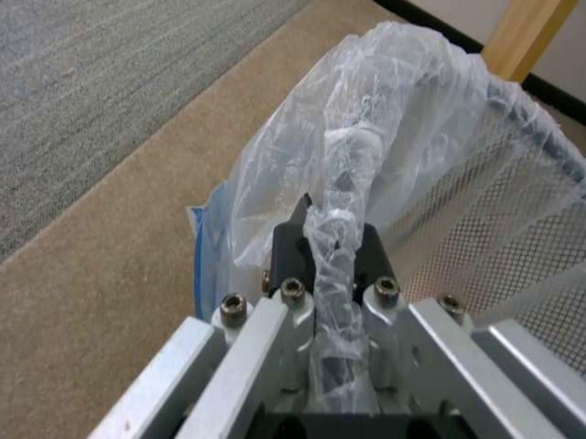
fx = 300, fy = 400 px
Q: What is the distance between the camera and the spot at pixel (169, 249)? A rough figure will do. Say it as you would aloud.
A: forty-two centimetres
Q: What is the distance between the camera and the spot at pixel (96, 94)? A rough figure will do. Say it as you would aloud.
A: fifty-five centimetres
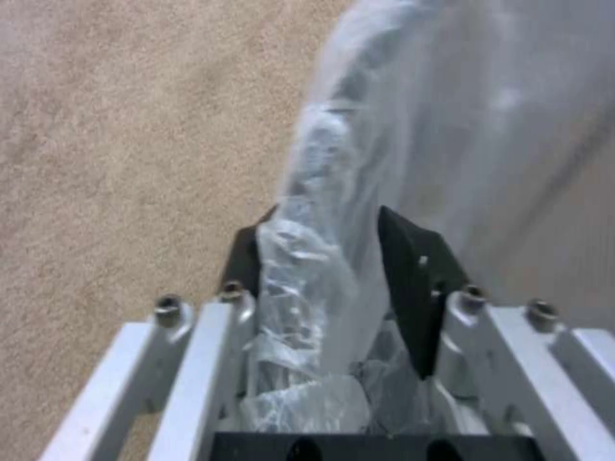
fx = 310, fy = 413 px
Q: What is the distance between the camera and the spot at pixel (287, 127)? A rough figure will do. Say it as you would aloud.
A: forty-one centimetres
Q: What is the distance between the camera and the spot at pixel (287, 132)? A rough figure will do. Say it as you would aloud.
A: forty centimetres
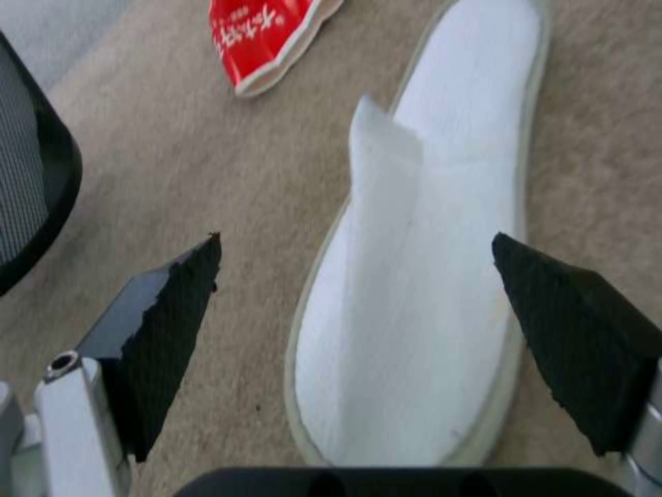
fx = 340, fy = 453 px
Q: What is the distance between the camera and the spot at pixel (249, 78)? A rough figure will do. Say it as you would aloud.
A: thirty centimetres
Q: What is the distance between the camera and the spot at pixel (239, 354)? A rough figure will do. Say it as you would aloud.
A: nineteen centimetres
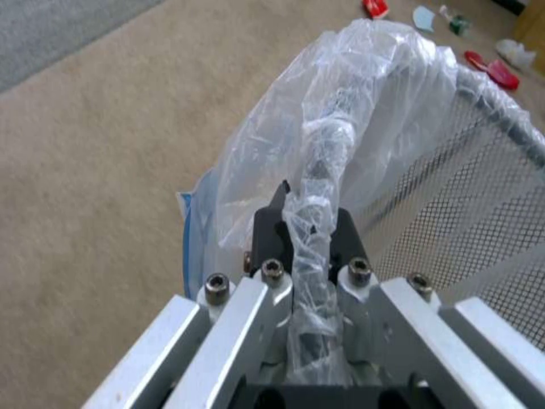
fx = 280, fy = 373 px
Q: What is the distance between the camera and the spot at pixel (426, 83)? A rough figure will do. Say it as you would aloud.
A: fifteen centimetres
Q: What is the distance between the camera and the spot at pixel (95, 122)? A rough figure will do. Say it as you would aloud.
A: fifty-three centimetres
